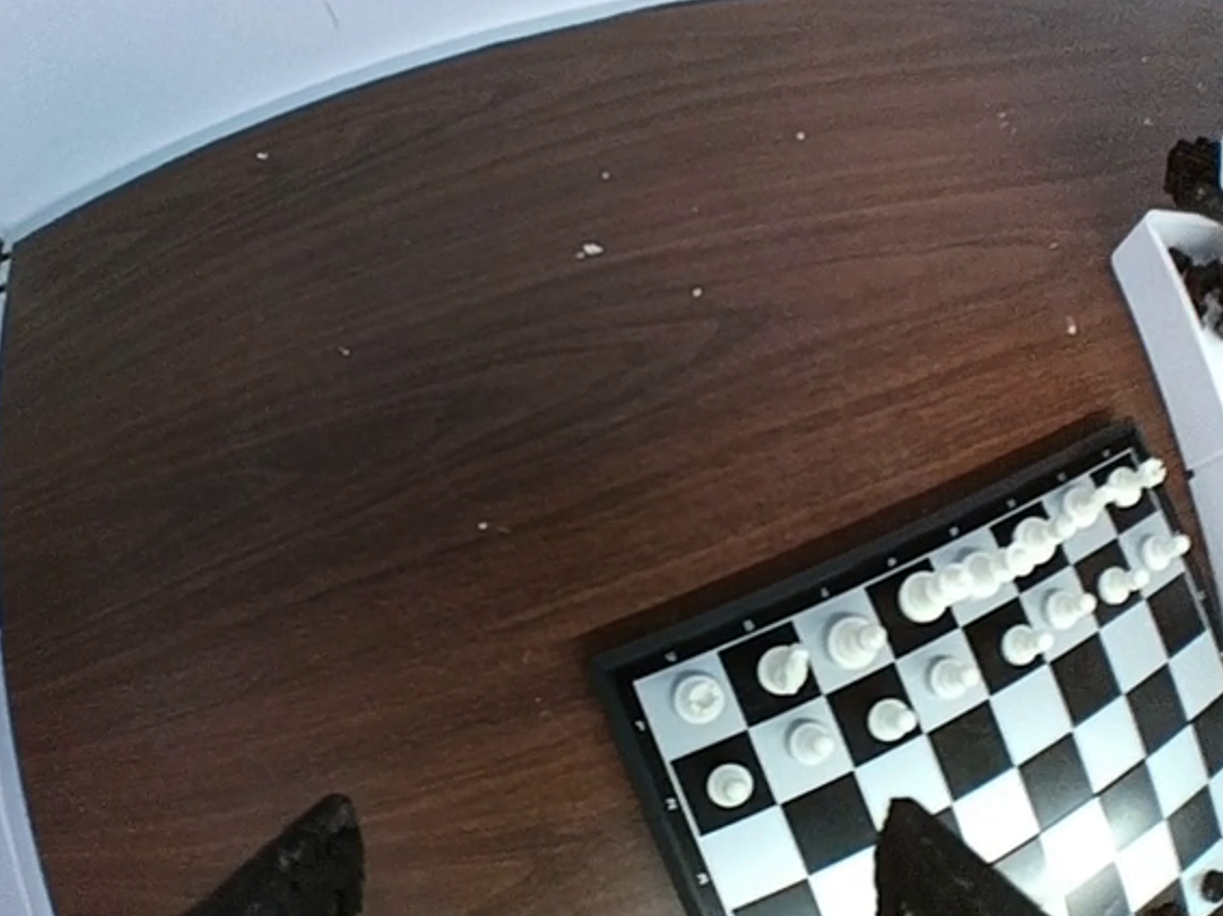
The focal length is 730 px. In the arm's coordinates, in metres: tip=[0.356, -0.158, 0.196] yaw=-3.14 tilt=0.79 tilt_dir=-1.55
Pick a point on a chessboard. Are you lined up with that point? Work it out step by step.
Chessboard: at (1081, 742)
Where the gripper would land if lowered vertically: (625, 775)
Gap right in the picture ≈ 0.190 m
Gap up in the picture ≈ 0.000 m
Picture right, in the arm's axes = (cos(yaw), sin(yaw)) = (cos(-3.14), sin(-3.14)) = (-1.000, -0.002)
Picture up, in the arm's axes = (-sin(yaw), cos(yaw)) = (0.002, -1.000)
Move = gap right × picture right + gap up × picture up = 0.190 × (-1.000, -0.002) + 0.000 × (0.002, -1.000) = (-0.190, 0.000) m
New position = tip + move = (0.356, -0.158) + (-0.190, 0.000) = (0.166, -0.158) m
Length of the move = √((-0.190)² + 0.000²) = 0.190 m
Lined up (within 0.02 m)? 0.190 ≥ 0.02, so no
